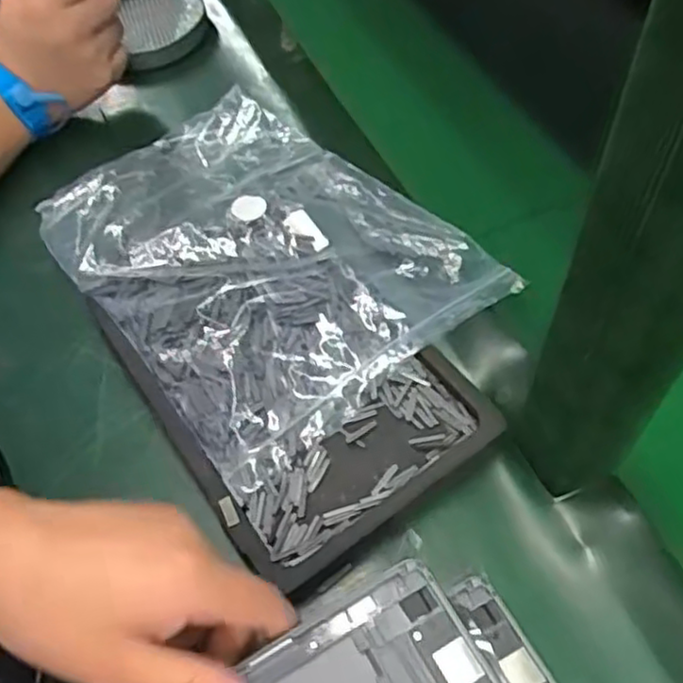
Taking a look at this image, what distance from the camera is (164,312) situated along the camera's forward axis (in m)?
0.437

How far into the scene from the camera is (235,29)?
623 millimetres

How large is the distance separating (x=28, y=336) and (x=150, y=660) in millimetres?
290

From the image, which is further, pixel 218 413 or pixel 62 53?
pixel 62 53

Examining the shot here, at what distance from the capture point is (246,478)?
0.386 meters

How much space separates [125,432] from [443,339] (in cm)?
20.4

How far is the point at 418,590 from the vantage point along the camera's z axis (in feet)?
0.984

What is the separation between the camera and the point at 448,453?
0.381 m

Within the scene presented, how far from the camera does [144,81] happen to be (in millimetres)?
627

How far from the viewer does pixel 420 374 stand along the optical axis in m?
0.415

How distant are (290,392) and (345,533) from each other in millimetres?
90

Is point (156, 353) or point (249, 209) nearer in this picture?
point (156, 353)

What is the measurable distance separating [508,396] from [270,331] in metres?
0.148

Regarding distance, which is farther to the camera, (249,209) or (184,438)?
(249,209)

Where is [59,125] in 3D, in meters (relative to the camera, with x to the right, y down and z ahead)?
(-0.229, -0.175, 0.570)

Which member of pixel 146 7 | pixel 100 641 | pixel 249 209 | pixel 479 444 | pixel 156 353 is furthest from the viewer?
pixel 146 7

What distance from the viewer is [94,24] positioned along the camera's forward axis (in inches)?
21.07

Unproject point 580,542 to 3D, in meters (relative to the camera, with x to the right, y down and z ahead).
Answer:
(0.124, 0.104, 0.363)

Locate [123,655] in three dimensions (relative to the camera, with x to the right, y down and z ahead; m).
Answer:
(-0.080, 0.116, 0.258)

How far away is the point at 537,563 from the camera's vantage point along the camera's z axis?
359mm

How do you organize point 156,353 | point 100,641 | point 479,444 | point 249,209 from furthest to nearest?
point 249,209
point 156,353
point 479,444
point 100,641

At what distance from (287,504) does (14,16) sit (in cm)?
41.9
